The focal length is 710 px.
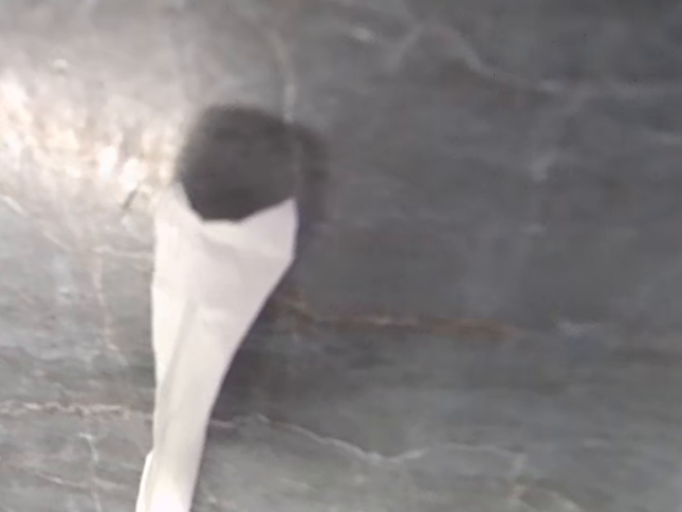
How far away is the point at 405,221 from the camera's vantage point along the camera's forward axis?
79 mm

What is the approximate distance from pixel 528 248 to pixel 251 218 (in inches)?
1.06

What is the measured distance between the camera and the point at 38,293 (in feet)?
0.288

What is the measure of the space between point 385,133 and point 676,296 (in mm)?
32

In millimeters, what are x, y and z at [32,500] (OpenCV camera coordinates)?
(-55, 42, 119)

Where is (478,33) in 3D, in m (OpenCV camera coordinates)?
(0.010, -0.017, 0.067)

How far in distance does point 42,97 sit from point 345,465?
62mm

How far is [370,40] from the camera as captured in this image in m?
0.068

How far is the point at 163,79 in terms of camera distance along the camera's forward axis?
0.070m

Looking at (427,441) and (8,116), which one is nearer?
(8,116)

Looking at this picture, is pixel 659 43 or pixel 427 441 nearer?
pixel 659 43

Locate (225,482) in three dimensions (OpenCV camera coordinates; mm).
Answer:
(-18, 32, 108)

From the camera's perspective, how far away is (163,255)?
3.17 inches

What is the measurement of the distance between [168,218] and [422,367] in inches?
1.35

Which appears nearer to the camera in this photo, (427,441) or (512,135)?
(512,135)

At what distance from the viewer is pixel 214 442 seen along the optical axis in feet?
0.338

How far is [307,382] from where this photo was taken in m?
0.094

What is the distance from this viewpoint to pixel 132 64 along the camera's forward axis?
69 millimetres

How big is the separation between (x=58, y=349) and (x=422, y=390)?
4.8cm

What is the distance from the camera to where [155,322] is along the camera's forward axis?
86 millimetres
